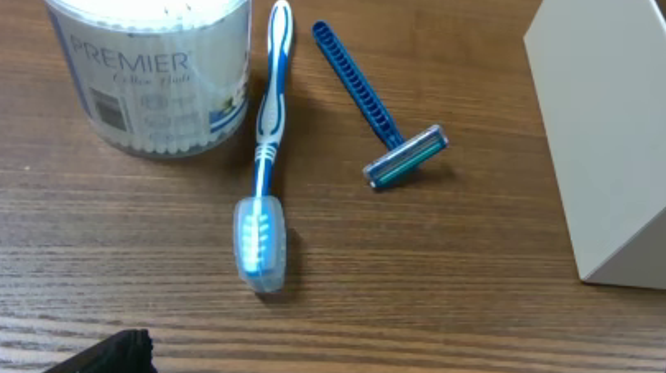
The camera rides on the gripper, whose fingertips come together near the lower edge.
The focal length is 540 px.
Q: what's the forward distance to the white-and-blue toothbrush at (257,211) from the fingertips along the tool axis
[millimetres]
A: 113 mm
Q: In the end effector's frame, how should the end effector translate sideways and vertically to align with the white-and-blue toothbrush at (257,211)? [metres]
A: left: 0.062 m, then down: 0.037 m
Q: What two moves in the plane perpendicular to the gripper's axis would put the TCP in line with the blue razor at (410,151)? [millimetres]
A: left: 2 mm, then down: 35 mm
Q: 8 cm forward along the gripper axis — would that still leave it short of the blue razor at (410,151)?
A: yes
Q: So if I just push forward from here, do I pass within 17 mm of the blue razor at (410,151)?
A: no
